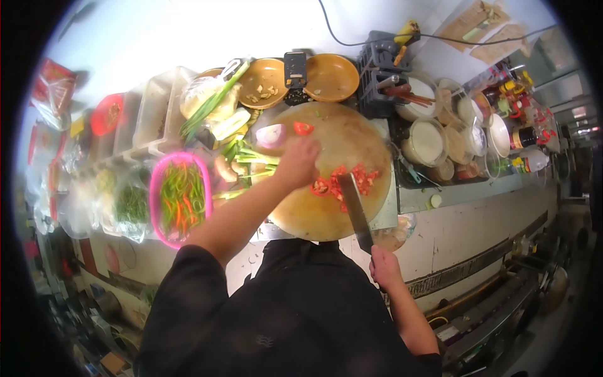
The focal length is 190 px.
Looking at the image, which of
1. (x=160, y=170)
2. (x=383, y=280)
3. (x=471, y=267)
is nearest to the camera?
(x=383, y=280)

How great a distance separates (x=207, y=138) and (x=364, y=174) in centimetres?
51.6

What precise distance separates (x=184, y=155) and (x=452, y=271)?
216.9cm

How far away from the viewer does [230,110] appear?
48.8 cm

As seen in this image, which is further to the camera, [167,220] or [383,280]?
[167,220]

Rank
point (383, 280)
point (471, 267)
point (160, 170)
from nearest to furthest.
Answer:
point (383, 280), point (160, 170), point (471, 267)

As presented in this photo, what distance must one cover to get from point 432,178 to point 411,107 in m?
0.258

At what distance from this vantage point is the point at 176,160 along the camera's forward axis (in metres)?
0.522

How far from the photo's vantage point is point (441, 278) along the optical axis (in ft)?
4.590

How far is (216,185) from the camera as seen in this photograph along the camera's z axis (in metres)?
0.581

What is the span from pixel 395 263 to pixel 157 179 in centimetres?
77.3

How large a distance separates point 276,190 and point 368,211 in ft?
1.001

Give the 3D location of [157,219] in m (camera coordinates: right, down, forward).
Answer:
(-0.530, 0.110, 0.504)

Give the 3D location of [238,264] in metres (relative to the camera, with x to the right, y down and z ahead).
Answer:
(-0.548, 0.585, 1.300)

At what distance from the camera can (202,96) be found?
1.538 feet

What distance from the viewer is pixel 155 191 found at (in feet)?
1.690

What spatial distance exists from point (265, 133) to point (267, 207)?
0.728ft

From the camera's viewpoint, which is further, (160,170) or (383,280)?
(160,170)

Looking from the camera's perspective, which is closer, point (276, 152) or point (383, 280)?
point (383, 280)

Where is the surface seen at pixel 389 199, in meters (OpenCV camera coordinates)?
(0.259, 0.039, 0.603)

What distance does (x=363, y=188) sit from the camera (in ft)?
1.876

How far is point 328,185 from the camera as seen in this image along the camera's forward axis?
0.548 metres

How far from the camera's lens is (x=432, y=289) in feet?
4.622
